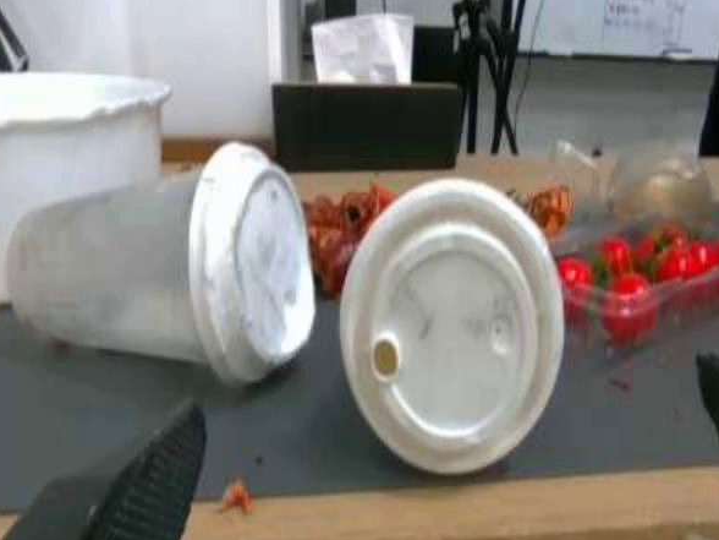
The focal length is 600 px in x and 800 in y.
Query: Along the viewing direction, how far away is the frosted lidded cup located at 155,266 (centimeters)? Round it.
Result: 27
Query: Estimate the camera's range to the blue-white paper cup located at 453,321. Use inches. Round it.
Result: 9
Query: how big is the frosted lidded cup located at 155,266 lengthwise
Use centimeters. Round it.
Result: 16
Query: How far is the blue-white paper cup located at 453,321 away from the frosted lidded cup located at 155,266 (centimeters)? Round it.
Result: 14
